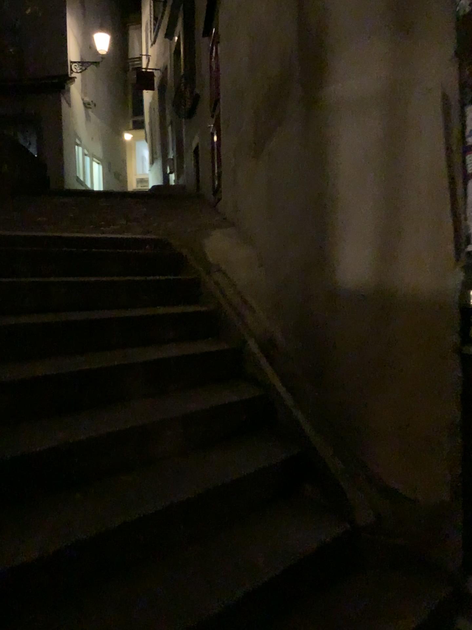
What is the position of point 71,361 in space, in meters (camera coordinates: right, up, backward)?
(-0.73, -0.24, -2.33)

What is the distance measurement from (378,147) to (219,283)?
1499 mm

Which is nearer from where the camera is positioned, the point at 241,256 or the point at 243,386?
the point at 243,386

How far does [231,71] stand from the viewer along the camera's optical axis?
14.4ft

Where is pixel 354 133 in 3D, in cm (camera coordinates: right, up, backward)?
(50, 73, -218)

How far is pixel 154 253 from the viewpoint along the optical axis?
12.1 ft

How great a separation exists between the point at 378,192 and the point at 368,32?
2.18 feet

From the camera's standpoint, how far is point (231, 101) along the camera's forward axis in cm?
444

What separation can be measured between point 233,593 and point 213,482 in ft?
1.45

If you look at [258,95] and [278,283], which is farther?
[258,95]

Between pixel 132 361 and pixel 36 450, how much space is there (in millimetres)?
795

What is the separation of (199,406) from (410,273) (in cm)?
106

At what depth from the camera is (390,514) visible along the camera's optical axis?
2.06 metres

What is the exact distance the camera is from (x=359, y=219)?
2.17 m

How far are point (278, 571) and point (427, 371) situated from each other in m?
0.92

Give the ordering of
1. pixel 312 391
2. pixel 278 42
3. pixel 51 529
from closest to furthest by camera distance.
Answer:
pixel 51 529 < pixel 312 391 < pixel 278 42

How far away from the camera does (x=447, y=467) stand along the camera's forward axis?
198cm

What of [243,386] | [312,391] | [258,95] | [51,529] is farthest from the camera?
[258,95]

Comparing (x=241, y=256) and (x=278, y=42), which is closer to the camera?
(x=278, y=42)

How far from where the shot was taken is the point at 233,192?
4508 mm

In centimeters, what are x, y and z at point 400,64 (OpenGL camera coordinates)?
(67, 98, -211)

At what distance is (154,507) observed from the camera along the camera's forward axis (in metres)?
1.75

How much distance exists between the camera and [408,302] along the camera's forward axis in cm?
207
